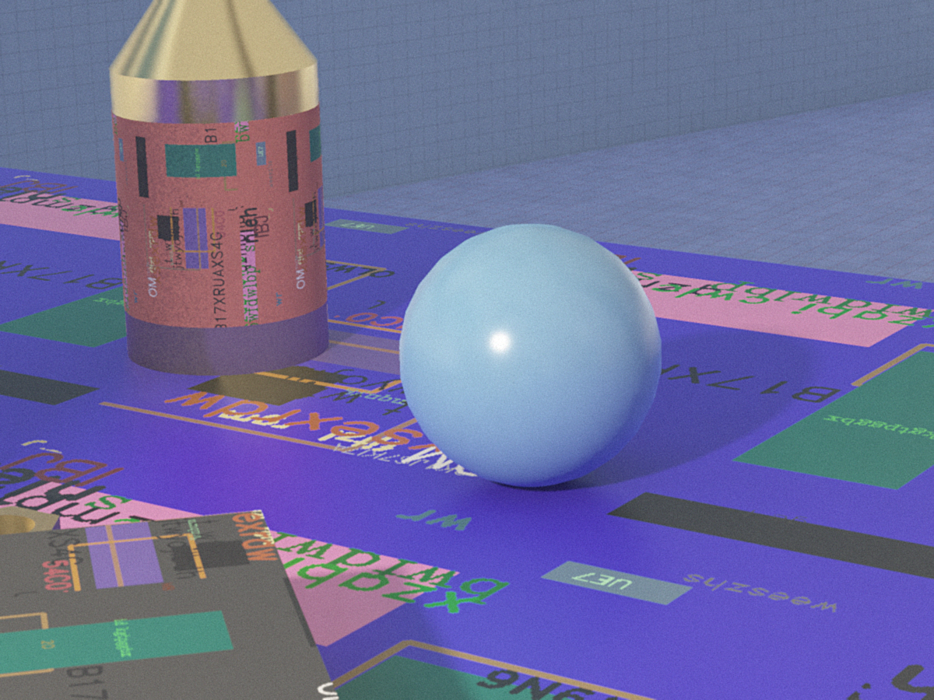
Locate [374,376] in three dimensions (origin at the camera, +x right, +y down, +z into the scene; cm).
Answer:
(-2.8, 0.8, 70.1)

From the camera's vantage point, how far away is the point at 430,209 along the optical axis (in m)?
3.988

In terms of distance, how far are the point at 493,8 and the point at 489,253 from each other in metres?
3.713

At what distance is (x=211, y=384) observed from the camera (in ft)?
2.287

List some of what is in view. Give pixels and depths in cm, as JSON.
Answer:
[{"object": "ball", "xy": [530, 355], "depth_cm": 56.3}]

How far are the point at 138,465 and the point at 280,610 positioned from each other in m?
0.195

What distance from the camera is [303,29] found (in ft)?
13.101

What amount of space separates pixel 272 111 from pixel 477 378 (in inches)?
6.23

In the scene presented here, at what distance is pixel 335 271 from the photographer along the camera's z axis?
0.832 meters

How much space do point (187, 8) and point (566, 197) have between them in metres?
3.383

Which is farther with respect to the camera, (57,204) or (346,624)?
(57,204)

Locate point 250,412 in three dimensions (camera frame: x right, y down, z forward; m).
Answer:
(-0.062, 0.018, 0.669)

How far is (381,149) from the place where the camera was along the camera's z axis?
13.607 ft

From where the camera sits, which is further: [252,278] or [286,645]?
[252,278]

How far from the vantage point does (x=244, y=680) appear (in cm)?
40.7

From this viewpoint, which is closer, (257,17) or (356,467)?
(356,467)

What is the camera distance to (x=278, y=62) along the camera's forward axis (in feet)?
2.270

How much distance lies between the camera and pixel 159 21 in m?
0.693
